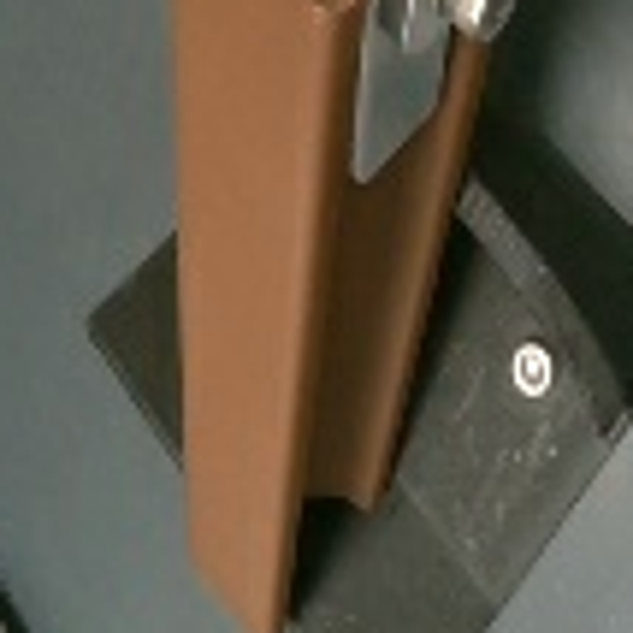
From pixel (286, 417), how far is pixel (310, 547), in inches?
3.3 inches.

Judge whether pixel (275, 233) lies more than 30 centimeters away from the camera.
No.

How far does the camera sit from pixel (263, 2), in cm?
11.5 centimeters.

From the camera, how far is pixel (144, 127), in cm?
28.8 centimeters.

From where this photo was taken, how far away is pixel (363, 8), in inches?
4.4 inches.

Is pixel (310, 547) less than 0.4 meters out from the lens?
Yes.

